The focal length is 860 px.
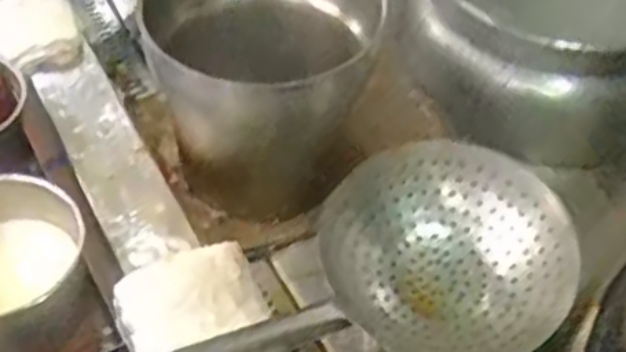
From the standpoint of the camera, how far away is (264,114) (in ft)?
2.565

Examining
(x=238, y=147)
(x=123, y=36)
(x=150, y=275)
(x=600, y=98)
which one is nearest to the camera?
(x=150, y=275)

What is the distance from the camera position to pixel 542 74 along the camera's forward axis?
3.097 feet

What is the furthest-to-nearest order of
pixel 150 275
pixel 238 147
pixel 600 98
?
pixel 600 98
pixel 238 147
pixel 150 275

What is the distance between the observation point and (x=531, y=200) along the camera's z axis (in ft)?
2.652

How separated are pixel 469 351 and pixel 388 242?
0.426 ft

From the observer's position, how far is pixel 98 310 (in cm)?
76.9

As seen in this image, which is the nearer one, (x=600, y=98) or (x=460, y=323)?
(x=460, y=323)

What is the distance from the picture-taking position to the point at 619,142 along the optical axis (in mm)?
966

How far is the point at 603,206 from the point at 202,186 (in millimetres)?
456

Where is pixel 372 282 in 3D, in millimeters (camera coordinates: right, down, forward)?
(54, 99, 800)

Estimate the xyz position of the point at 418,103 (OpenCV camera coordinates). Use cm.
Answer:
(11.9, -8.1, 97.5)

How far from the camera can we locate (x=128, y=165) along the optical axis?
2.783 ft

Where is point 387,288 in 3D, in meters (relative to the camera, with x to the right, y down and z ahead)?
(0.069, 0.104, 0.801)

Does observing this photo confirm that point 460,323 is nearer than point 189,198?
Yes

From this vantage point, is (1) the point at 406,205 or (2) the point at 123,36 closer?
(1) the point at 406,205

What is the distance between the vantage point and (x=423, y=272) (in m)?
0.816

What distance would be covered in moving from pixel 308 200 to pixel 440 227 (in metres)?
0.138

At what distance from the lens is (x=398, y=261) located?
0.818 m

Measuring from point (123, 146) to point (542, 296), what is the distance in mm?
422

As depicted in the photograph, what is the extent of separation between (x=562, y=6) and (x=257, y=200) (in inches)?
15.61

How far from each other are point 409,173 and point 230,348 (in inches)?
10.91

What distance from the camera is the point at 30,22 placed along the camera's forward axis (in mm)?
1024
